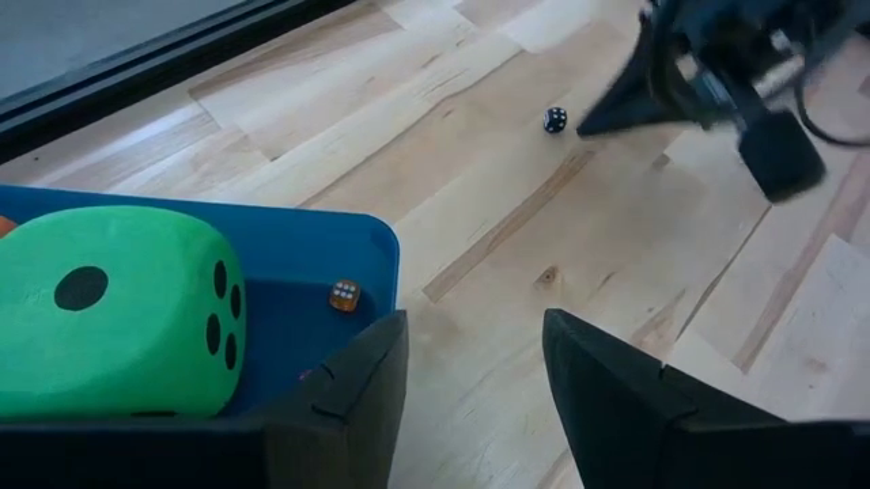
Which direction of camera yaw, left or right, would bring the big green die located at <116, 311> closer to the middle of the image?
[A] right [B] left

B

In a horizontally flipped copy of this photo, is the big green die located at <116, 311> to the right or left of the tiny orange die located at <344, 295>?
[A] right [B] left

A

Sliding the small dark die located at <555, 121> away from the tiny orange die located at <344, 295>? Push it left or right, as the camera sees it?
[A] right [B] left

A

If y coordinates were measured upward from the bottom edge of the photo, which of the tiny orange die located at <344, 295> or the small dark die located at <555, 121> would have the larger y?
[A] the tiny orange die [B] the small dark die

B

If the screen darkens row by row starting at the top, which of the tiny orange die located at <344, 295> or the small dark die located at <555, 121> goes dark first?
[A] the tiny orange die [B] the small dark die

B

